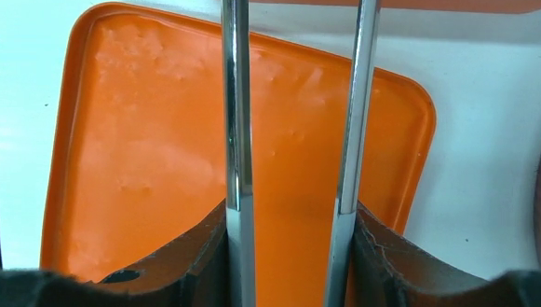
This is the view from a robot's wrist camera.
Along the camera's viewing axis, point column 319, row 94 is 0.205 meters out.
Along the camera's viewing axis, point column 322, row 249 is 0.222 meters out.
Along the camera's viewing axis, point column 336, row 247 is 0.108 meters out.
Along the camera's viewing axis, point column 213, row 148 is 0.215 meters out.
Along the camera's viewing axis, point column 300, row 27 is 0.201 meters out.
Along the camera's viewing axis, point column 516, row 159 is 0.205 meters out.
